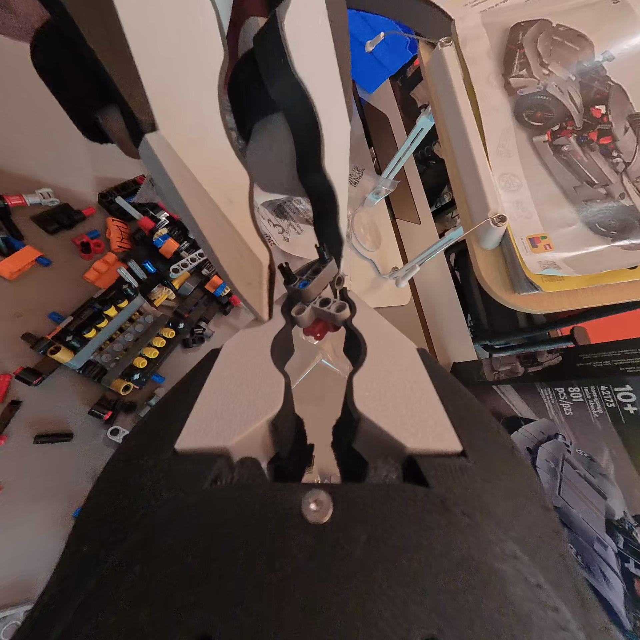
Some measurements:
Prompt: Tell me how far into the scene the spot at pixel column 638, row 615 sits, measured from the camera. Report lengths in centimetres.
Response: It's about 28.8 cm away.

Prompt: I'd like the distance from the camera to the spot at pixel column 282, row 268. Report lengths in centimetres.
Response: 11.5 cm, roughly.

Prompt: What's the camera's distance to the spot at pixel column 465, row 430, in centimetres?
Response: The camera is 6.7 cm from the spot at pixel column 465, row 430.

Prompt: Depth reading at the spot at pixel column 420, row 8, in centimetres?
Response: I'd say 29.7 cm.

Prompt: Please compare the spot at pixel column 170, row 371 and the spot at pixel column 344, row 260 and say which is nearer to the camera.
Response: The spot at pixel column 170, row 371 is closest.

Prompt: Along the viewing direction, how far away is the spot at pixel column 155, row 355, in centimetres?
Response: Looks like 17.2 cm.

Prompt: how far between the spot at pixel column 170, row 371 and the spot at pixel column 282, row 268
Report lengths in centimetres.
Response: I get 14.3 cm.

